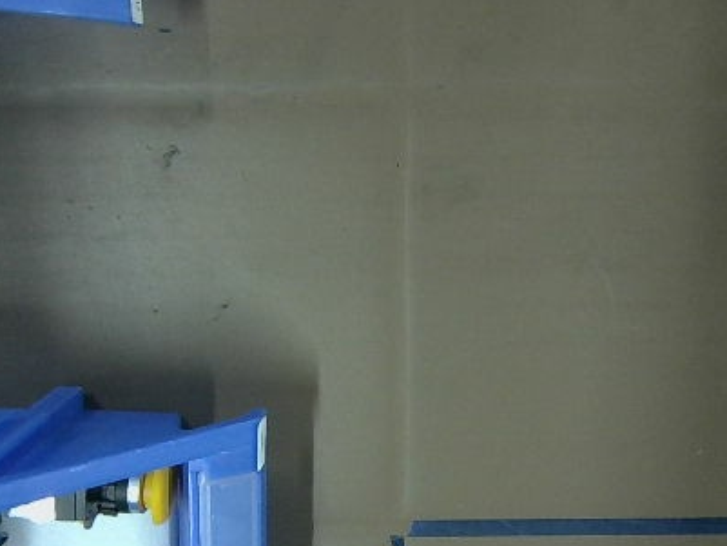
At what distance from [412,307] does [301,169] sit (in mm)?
93

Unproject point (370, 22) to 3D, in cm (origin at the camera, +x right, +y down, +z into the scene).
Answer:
(0.4, -12.5, 42.7)

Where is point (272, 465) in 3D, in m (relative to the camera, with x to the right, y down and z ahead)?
(-0.051, 0.107, 0.467)

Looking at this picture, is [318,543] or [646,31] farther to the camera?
[318,543]

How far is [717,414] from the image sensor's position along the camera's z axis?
1.490 ft

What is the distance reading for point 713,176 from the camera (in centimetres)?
43.3

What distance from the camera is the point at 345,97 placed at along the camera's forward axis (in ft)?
1.422

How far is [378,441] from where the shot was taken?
0.463 m

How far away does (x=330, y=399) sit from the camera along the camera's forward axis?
0.460 metres

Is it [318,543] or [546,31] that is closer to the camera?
[546,31]

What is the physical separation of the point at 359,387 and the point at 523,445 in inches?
3.81

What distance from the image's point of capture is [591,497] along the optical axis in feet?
1.523

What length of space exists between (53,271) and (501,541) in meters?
0.288

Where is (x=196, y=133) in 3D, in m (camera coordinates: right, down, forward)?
(-0.085, -0.072, 0.439)

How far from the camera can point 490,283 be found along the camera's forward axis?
1.465ft

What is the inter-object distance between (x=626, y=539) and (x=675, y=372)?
0.101m

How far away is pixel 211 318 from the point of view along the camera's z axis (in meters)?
0.454

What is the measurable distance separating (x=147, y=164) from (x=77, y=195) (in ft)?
0.134

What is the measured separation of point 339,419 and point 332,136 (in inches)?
6.03

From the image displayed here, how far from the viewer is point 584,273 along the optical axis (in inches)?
17.48
